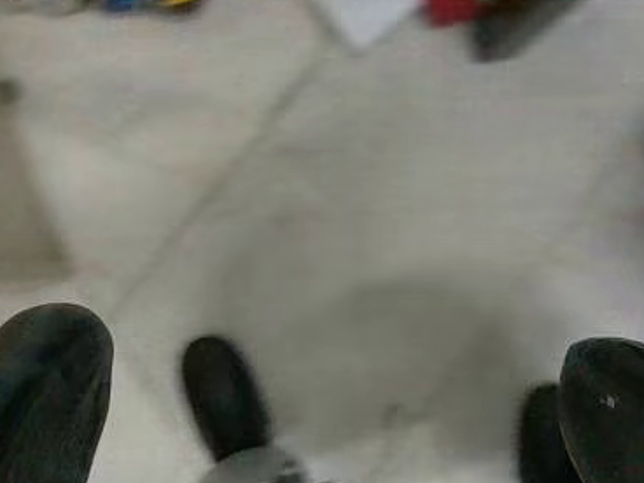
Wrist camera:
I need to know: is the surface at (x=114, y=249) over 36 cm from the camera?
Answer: yes
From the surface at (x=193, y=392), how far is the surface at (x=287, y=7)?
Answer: about 35.3 cm
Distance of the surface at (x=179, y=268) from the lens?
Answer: about 65.9 cm
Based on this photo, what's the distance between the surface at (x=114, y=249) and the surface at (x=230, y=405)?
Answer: about 18.2 cm
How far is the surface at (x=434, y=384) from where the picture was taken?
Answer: about 67.5 cm
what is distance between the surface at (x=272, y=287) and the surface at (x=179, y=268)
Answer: about 8.8 cm
